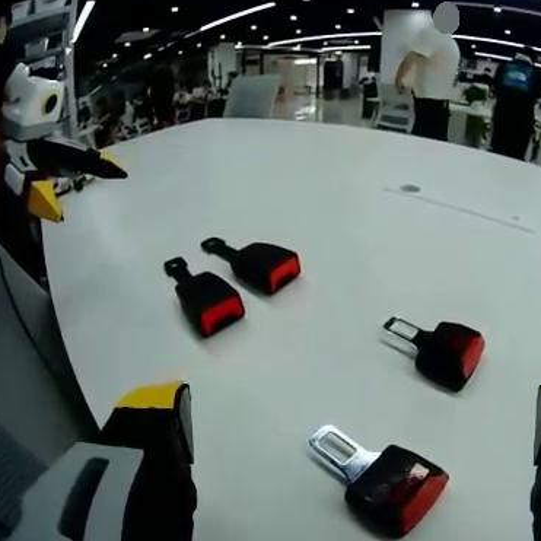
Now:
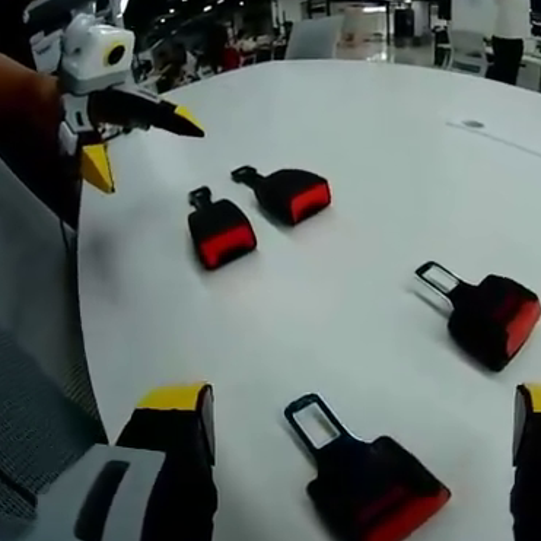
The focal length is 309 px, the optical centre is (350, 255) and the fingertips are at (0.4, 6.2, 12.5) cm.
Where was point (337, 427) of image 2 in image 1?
[353, 447]
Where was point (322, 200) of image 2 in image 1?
[295, 271]
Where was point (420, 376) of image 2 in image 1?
[401, 403]
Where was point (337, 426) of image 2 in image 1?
[353, 446]
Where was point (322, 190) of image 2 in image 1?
[294, 262]
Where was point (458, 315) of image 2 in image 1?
[423, 355]
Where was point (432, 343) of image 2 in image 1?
[403, 378]
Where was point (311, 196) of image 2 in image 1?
[285, 268]
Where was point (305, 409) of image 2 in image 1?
[324, 439]
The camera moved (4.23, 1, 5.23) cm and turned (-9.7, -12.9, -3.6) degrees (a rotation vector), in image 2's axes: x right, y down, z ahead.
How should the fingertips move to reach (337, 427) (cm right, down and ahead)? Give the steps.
In image 1: (353, 447)
Lens distortion: large, but it has little effect on this depth
Without the rotation = (353, 447) rotated by (9.7, 12.9, 3.6) degrees = (411, 386)
Parallax in x = 411 - 337 = 74 px
Pixels from centre = 411 - 350 = 61 px
Depth = (focal length * move right - pixels from centre * move ahead) / parallax = (309 * 4.23 - 61 * 5.23) / 74 = (1307.07 - 319.03) / 74 = 988.04 / 74 = 13.4 cm
Right of the camera ~ -0.6 cm
Down from the camera ~ 8.4 cm
From the fingertips = (right, down, depth) - fingertips = (-0.6, 8.4, 13.4) - (0.4, 6.2, 12.5) = (-1.0, 2.2, 0.9) cm
Between the fingers? no
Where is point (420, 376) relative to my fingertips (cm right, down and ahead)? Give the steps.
In image 1: (401, 403)
Lens distortion: large, but it has little effect on this depth
Without the rotation = (401, 403) rotated by (9.7, 12.9, 3.6) degrees = (463, 354)
Parallax in x = 463 - 420 = 43 px
Pixels from centre = 463 - 350 = 113 px
Depth = (focal length * move right - pixels from centre * move ahead) / parallax = (309 * 4.23 - 113 * 5.23) / 43 = (1307.07 - 590.99) / 43 = 716.08 / 43 = 16.7 cm
Right of the camera ~ 4.1 cm
Down from the camera ~ 7.1 cm
From the fingertips = (right, down, depth) - fingertips = (4.1, 7.1, 16.7) - (0.4, 6.2, 12.5) = (3.7, 0.9, 4.2) cm
Between the fingers? no
